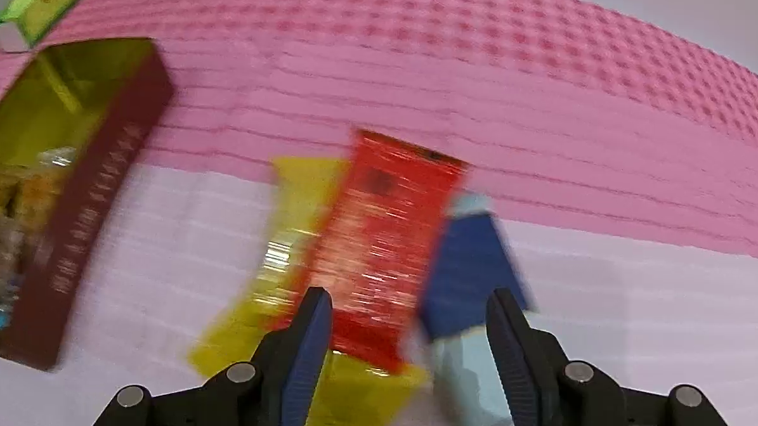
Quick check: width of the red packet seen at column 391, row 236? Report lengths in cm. 5.0cm
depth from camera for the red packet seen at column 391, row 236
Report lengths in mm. 173mm
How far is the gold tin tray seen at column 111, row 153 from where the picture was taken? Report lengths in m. 0.191m
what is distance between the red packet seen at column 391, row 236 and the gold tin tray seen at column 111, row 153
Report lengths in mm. 181mm
